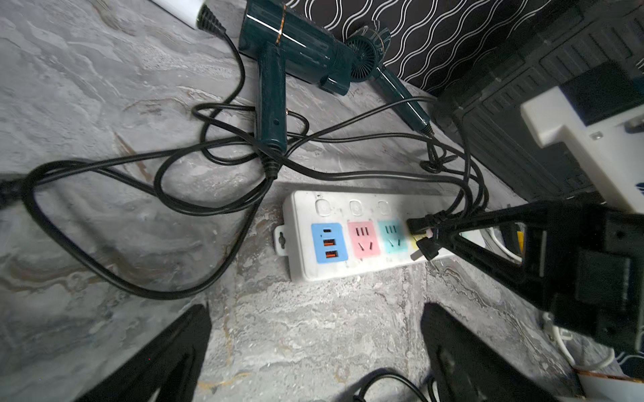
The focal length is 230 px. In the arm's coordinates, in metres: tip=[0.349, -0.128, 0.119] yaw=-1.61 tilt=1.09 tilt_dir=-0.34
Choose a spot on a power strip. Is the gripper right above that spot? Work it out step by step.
Power strip: at (343, 235)
Going straight down, the gripper lands at: (250, 325)
Offset right in the image ~ 0.070 m
Offset up in the image ~ 0.071 m
Image right, in the arm's axes = (cos(yaw), sin(yaw)) = (cos(-1.61), sin(-1.61)) = (-0.039, -0.999)
Image up, in the arm's axes = (-sin(yaw), cos(yaw)) = (0.999, -0.039)
Move = offset right * image right + offset up * image up = 0.070 * (-0.039, -0.999) + 0.071 * (0.999, -0.039) = (0.068, -0.073) m
Goal = tip + move = (0.349, -0.128) + (0.068, -0.073) = (0.417, -0.201) m
Distance to move = sqrt(0.068**2 + (-0.073)**2) = 0.100 m
Lined up (within 0.02 m)? 0.100 >= 0.02, so no
